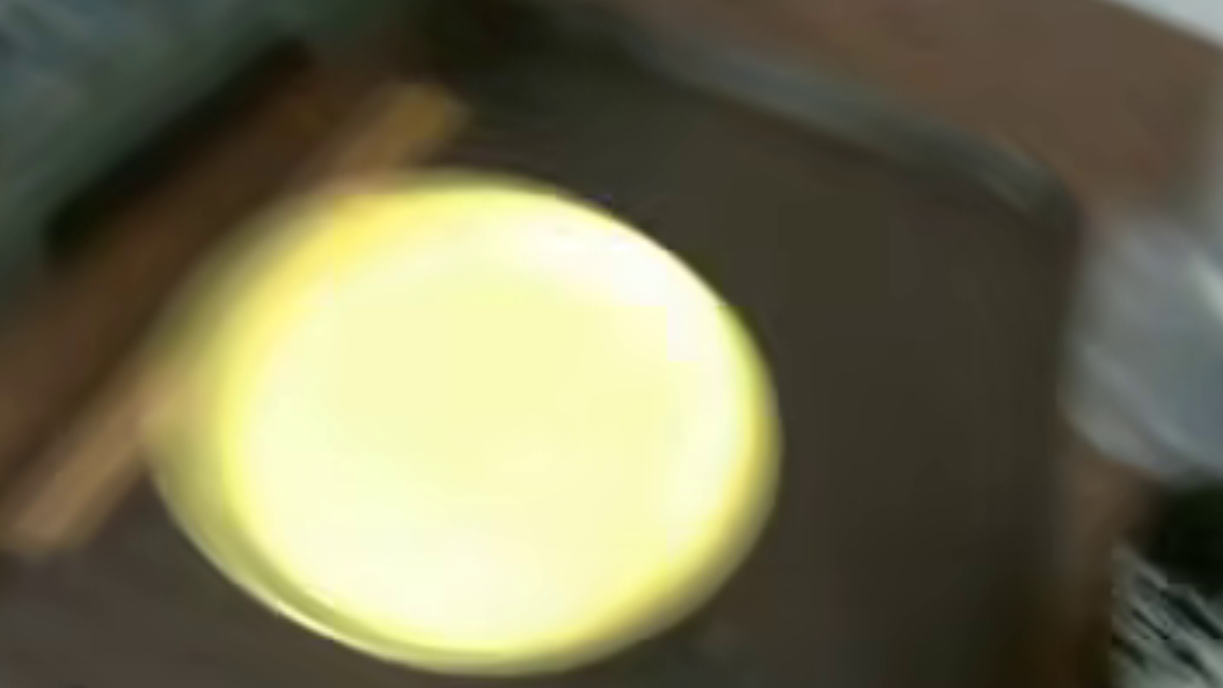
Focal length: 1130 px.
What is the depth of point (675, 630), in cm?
34.2
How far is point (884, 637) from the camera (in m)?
0.351
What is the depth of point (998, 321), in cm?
44.5
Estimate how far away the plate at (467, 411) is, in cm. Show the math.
Real size ≈ 20.9 cm
Opposite edges: (198, 292), (739, 562)
Size in the image = √((739 − 198)² + (562 − 292)²) = 605 px
Distance = focal length × real size ÷ size in the image = 1130 × 20.9 ÷ 605 = 39.0 cm
